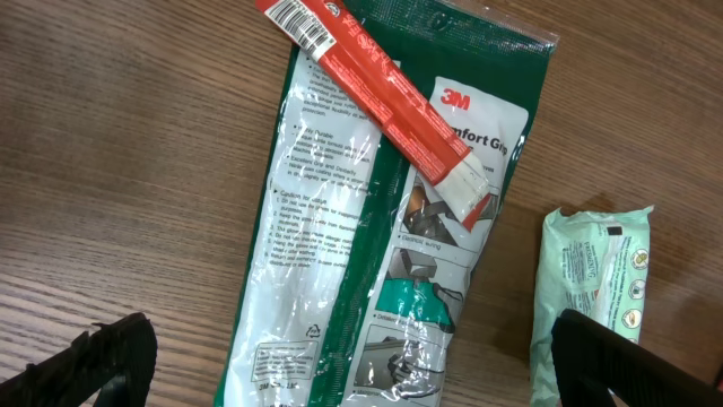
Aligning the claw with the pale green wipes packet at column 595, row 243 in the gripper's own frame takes 13.3 cm to the right and 3.9 cm down.
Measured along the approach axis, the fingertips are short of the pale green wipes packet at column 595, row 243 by 10.5 cm.
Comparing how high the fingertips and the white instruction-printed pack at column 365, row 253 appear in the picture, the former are lower.
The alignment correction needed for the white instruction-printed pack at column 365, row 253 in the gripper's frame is 0.2 cm to the right and 4.0 cm down.
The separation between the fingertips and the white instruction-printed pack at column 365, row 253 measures 10.5 cm.
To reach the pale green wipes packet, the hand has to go right.
